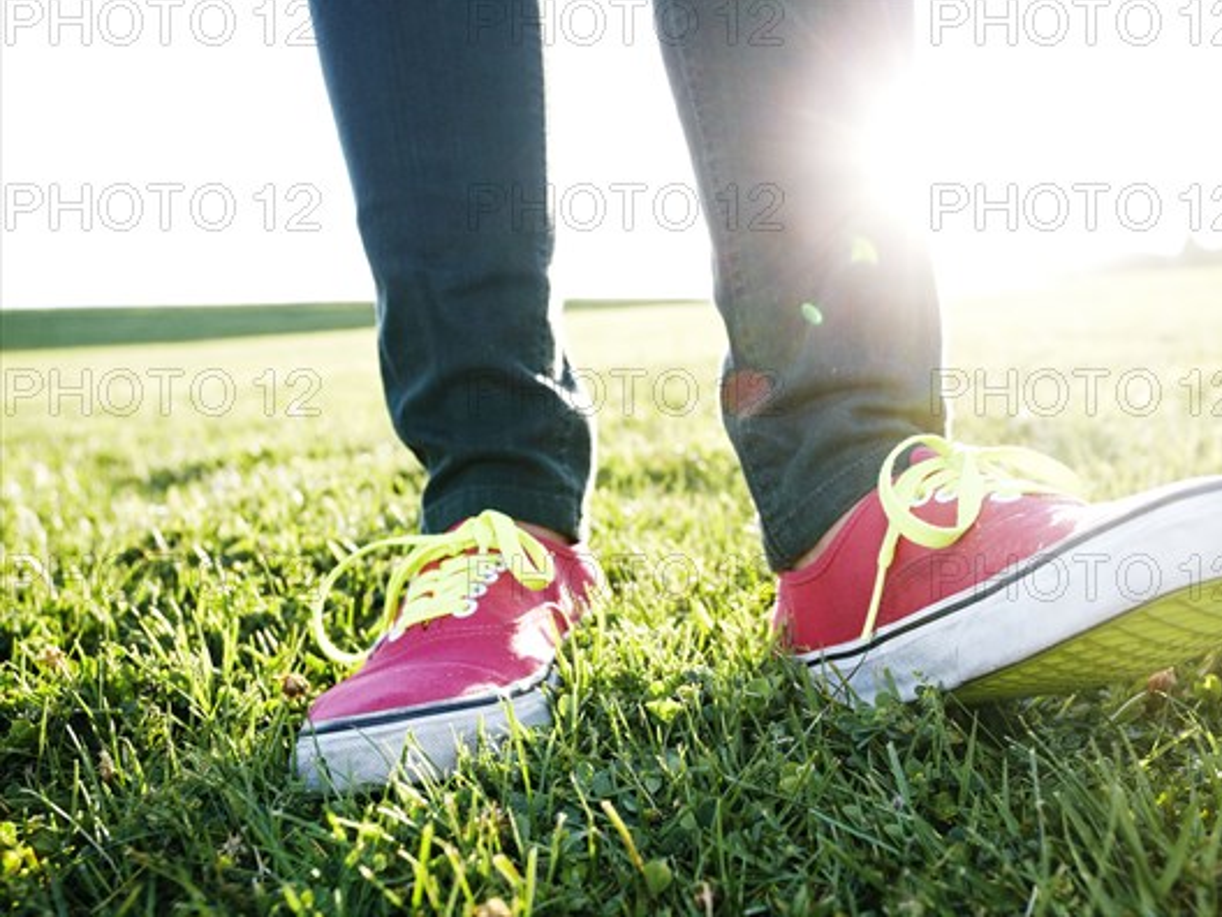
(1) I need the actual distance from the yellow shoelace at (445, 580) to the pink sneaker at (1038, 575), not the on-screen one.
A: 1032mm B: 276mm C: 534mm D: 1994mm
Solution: B
